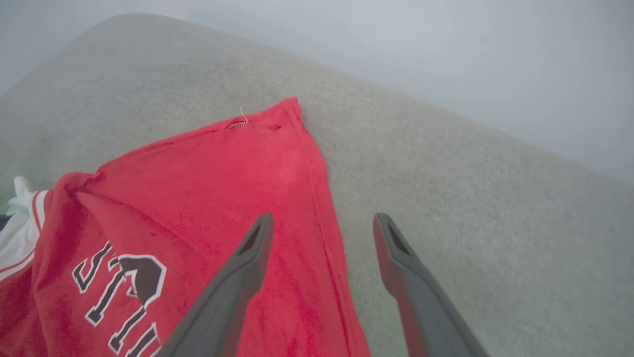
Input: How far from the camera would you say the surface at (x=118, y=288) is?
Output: 19.1 centimetres
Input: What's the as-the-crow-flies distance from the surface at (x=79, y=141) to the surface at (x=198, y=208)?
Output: 20.9 centimetres
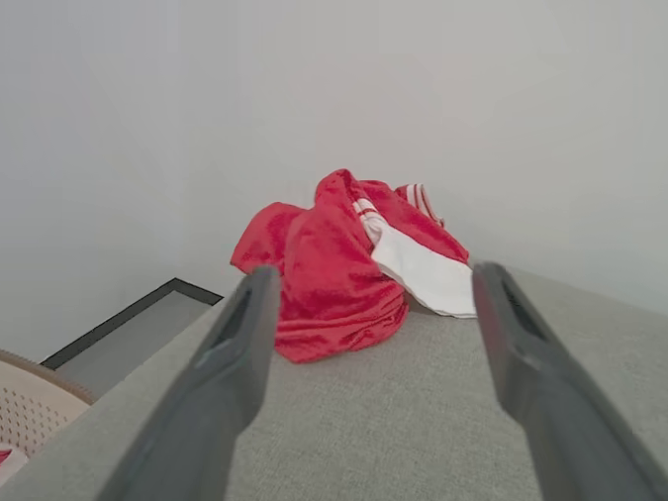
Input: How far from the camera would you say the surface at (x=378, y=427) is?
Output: 31.6 centimetres
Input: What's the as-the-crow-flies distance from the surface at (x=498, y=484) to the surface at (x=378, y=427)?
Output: 7.8 centimetres
